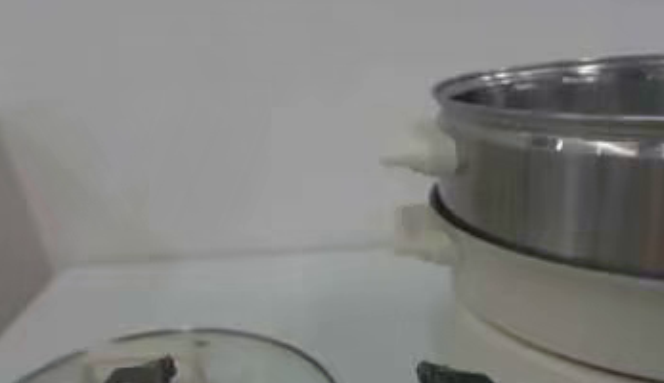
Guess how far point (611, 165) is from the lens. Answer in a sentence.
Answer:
The camera is 29.9 cm from point (611, 165).
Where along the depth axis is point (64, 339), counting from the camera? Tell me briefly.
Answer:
Looks like 57.2 cm.
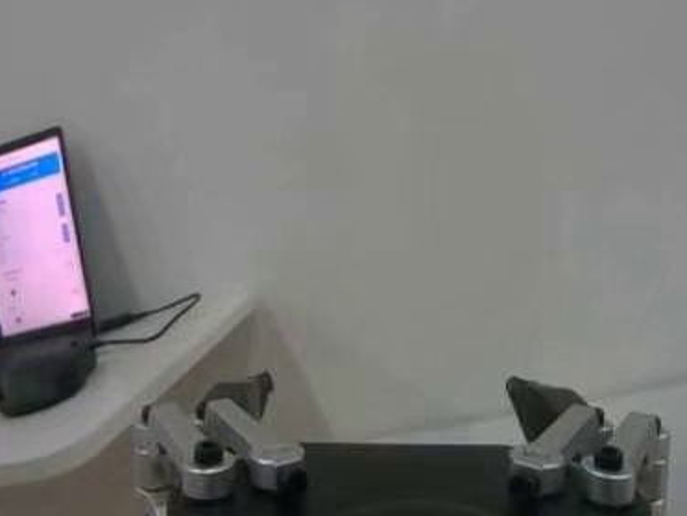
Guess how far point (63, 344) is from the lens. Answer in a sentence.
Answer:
The camera is 65.8 cm from point (63, 344).
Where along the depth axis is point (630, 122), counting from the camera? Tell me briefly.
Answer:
Looks like 58.4 cm.
